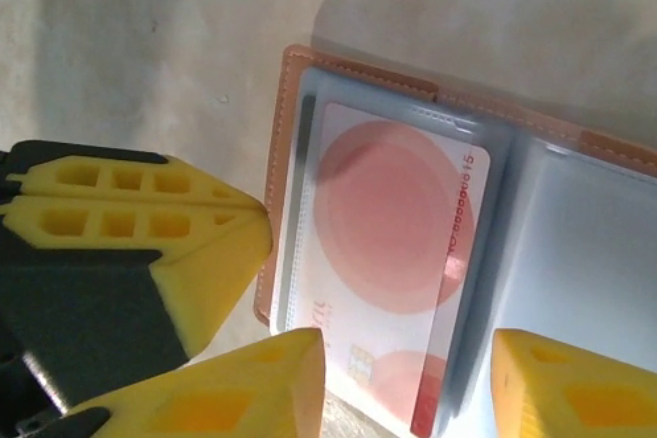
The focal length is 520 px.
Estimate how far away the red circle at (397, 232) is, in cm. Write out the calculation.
True size ~ 5.4 cm
Endpoints: (359, 126), (426, 309)
Size in the image = sqrt((426 - 359)**2 + (309 - 126)**2) = 195 px
Distance from the camera = focal length * true size / size in the image = 520 * 5.4 / 195 = 14.4 cm
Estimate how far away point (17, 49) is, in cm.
32.4
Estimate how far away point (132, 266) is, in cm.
11.9
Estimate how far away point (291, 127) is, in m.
0.182
